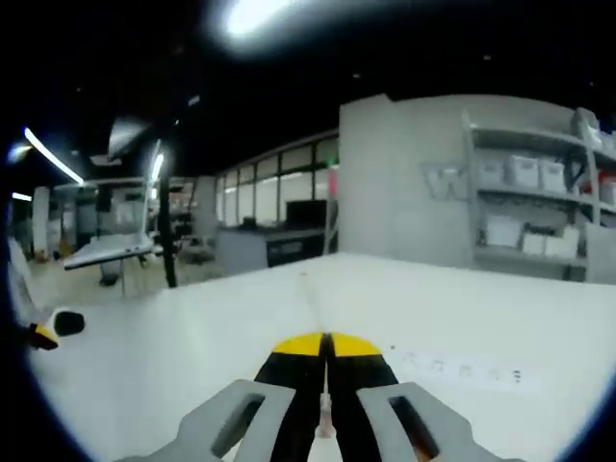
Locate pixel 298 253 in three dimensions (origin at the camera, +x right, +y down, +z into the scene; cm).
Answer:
(-26.5, 16.9, 240.1)

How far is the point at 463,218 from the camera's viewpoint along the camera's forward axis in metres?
0.930

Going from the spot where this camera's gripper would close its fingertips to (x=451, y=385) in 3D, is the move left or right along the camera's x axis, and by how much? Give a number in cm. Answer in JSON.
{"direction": "right", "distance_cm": 15.2}

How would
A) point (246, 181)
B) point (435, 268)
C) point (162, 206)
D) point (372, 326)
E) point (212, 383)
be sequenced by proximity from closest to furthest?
point (212, 383)
point (372, 326)
point (162, 206)
point (435, 268)
point (246, 181)

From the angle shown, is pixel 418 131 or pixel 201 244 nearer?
pixel 418 131

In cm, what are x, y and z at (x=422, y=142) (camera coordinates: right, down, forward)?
(130.0, -124.5, 219.6)

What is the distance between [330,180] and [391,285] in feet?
7.739

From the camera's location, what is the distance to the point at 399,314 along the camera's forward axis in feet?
1.258

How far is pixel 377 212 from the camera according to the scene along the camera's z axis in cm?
262.5

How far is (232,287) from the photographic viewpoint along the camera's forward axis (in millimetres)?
521

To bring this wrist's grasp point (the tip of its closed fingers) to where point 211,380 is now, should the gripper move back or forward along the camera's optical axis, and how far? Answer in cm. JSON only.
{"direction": "forward", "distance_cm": 5.4}

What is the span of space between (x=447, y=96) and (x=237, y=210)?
503.2 centimetres

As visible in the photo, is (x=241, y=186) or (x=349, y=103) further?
(x=241, y=186)

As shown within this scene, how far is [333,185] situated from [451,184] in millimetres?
1584

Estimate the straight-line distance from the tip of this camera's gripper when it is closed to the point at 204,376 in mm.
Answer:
209

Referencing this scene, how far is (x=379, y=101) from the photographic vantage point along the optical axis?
2357mm

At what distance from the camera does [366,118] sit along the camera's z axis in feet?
8.208

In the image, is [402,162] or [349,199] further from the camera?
[349,199]

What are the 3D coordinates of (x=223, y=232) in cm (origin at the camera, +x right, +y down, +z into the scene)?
(-128.4, -9.1, 247.4)

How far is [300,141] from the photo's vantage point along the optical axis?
3.560m

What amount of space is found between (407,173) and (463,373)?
2589 millimetres

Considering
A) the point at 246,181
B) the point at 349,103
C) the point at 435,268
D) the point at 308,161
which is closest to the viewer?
the point at 435,268

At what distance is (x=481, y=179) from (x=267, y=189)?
4.046 meters

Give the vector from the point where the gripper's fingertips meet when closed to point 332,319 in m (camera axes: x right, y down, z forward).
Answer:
(0.011, 0.100, 0.249)

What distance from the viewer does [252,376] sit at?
0.673 feet

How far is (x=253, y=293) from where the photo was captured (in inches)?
19.49

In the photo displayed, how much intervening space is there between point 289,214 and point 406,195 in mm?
1736
